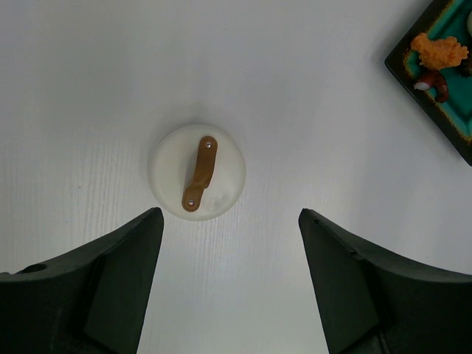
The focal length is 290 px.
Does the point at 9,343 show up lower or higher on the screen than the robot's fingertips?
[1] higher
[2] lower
[2] lower
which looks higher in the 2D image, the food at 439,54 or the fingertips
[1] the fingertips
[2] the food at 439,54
[2] the food at 439,54
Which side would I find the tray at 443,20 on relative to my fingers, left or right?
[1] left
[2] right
[2] right
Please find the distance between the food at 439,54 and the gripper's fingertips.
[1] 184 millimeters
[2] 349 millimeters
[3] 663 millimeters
[2] 349 millimeters
